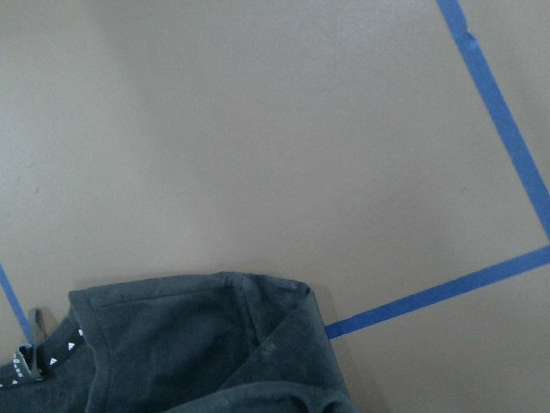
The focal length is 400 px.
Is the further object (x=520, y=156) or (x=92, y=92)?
(x=92, y=92)

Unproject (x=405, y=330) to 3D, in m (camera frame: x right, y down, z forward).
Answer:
(0.083, 0.081, 0.255)

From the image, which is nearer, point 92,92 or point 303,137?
point 303,137

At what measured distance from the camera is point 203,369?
293 millimetres

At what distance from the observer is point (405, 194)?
0.247m

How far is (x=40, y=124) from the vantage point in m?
0.313

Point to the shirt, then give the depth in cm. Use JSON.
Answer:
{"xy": [190, 336], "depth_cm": 29.4}

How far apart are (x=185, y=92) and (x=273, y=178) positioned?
0.088 m

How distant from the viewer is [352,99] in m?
0.250

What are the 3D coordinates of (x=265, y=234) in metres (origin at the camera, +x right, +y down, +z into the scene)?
(-0.008, 0.020, 0.274)

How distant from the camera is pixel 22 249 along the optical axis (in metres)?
0.331

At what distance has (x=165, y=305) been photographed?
295 millimetres

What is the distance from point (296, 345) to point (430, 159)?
14.7cm

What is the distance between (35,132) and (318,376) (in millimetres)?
283

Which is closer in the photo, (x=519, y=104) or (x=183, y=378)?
(x=519, y=104)

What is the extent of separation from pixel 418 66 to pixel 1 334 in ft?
1.302

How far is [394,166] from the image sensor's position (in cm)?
24.7

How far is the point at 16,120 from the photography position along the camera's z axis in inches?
12.58
